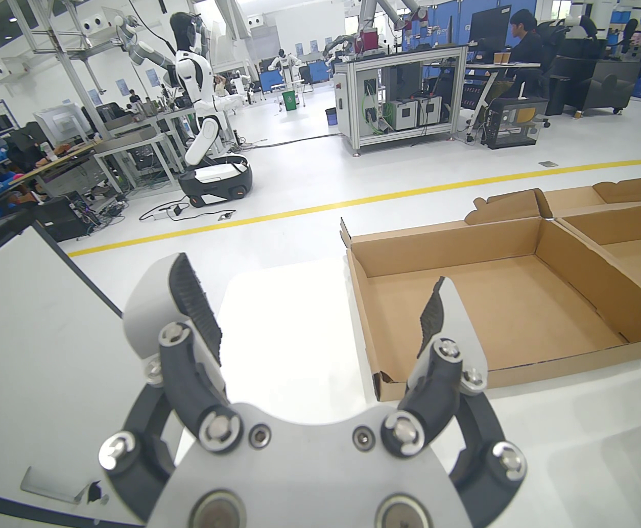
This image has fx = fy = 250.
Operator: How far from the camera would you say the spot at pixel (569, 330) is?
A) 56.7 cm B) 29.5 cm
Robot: B
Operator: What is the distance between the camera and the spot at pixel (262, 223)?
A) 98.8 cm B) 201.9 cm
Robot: B
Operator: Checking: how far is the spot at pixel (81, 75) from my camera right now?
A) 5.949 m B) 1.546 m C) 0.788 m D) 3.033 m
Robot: D
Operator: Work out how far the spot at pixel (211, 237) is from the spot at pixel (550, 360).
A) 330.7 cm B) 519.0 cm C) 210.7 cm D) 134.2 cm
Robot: C
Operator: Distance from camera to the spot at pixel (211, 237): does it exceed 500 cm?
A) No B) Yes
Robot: A
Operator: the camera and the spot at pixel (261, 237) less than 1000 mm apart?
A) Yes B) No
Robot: B
